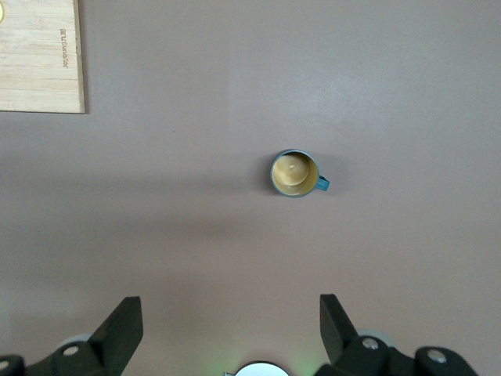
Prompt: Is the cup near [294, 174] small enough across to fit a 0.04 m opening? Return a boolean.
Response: False

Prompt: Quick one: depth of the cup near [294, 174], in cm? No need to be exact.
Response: ~61 cm.

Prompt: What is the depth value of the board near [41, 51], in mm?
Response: ~579 mm.

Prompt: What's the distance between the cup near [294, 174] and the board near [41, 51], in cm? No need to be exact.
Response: ~55 cm.

